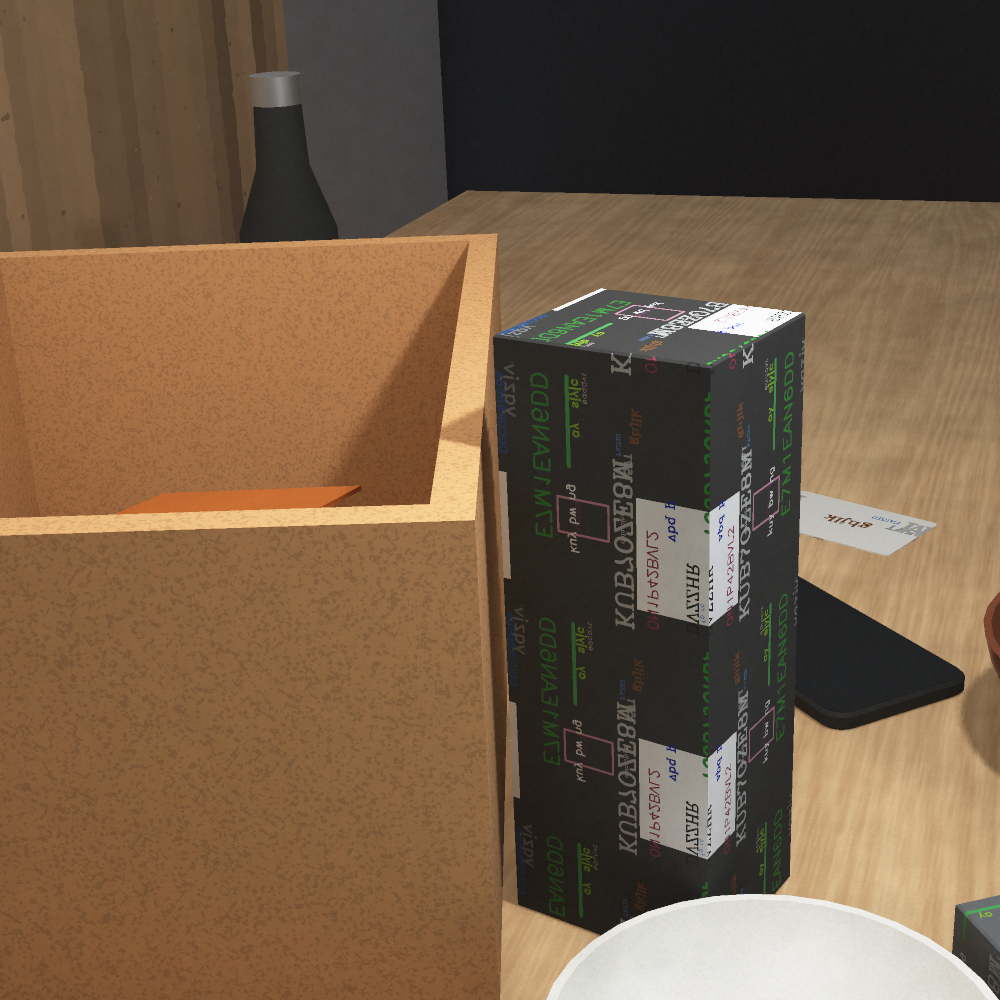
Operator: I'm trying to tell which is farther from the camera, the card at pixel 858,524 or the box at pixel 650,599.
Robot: The card
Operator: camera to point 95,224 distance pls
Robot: 1519 millimetres
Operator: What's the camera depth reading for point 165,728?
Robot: 484 millimetres
